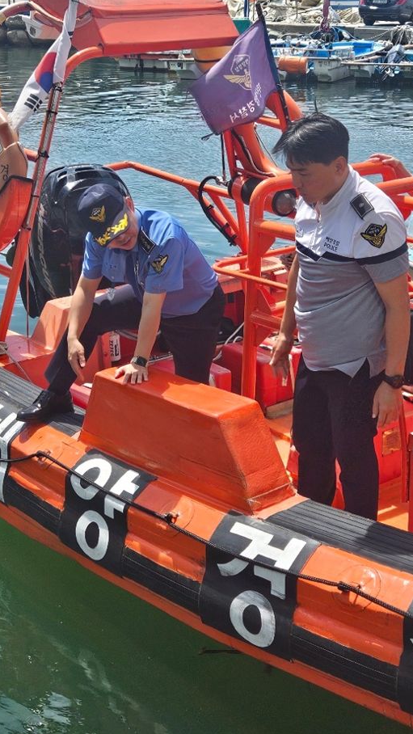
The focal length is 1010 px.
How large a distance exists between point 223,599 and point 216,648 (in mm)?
679

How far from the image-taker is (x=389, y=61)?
28.8 meters

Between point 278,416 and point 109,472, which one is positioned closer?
point 109,472

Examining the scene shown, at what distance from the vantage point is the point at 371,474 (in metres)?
3.73

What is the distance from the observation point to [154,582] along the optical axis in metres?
4.04

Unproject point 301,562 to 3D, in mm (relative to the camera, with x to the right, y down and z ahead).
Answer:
(331, 678, 3572)

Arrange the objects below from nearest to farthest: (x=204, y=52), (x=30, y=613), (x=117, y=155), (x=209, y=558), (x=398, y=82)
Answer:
(x=209, y=558), (x=30, y=613), (x=204, y=52), (x=117, y=155), (x=398, y=82)

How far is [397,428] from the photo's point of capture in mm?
4368

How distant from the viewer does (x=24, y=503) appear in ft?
15.4

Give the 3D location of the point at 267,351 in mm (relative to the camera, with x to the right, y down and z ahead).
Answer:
(321, -85, 5365)

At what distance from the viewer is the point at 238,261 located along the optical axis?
5.57 metres

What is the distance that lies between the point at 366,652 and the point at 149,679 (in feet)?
4.15

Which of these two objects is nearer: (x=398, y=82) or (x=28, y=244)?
(x=28, y=244)

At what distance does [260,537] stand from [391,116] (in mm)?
22229

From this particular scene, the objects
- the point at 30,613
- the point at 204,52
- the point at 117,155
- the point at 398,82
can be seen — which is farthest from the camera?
the point at 398,82

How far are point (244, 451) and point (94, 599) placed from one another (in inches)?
57.0

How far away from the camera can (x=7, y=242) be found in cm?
538

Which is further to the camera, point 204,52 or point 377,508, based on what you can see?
point 204,52

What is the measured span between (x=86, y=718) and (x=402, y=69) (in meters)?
27.3

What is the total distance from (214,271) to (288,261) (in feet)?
5.91

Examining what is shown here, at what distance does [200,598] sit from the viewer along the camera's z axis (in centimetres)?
386

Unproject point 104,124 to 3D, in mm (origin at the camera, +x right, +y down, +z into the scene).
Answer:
(-2227, -5299, 21730)

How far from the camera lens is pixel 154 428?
409cm
